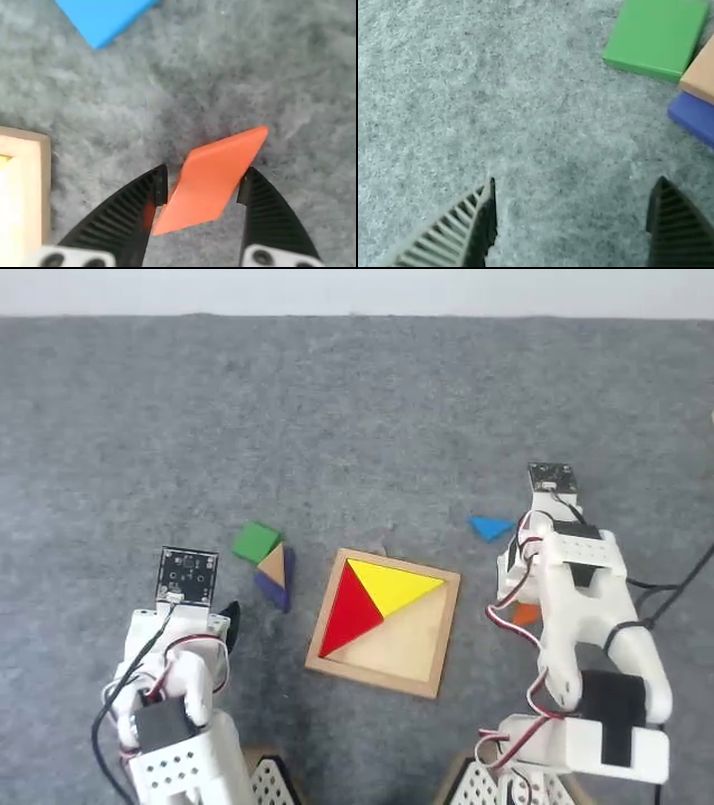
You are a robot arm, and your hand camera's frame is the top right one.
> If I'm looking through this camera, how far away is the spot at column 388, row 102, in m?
0.20 metres
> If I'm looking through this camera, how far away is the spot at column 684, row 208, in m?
0.10 metres
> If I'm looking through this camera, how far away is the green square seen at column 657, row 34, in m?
0.16 metres
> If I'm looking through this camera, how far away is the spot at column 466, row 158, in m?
0.18 metres
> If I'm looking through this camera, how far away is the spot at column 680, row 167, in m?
0.15 metres
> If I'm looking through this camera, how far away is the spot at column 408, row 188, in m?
0.18 metres
